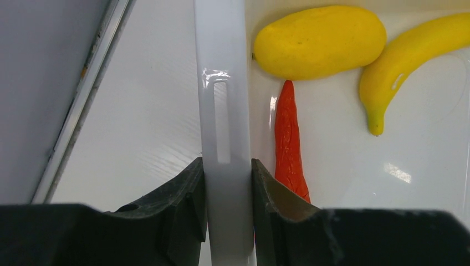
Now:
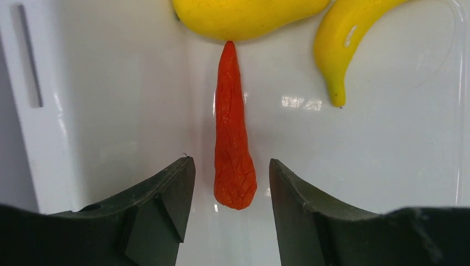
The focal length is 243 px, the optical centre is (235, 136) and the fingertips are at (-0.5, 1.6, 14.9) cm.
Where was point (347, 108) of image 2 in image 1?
[382, 137]
